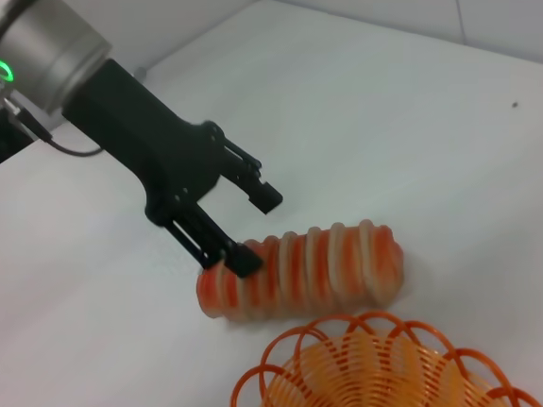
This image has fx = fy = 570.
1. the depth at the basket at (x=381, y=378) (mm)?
309 millimeters
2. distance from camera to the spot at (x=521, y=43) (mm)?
488 millimeters
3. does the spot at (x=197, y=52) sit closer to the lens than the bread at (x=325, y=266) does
no
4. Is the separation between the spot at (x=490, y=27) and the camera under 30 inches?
yes
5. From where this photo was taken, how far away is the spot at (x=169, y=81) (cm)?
77.8 centimeters
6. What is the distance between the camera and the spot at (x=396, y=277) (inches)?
13.6 inches
